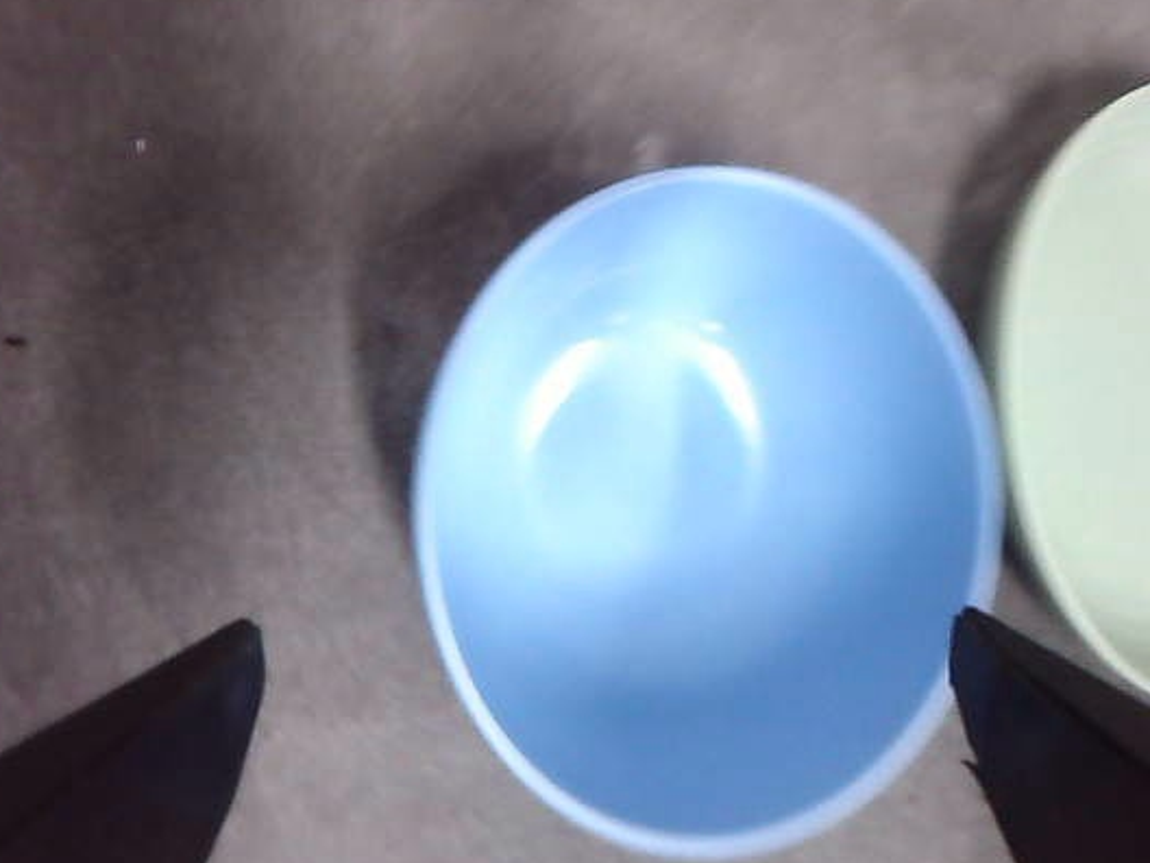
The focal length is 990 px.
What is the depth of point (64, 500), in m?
0.20
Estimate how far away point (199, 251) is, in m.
0.21
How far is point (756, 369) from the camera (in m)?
0.26
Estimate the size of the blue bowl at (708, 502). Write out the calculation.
Actual size ≈ 14.0 cm
Edges: (706, 168), (706, 855)
Size in the image = 855 - 168 = 687 px
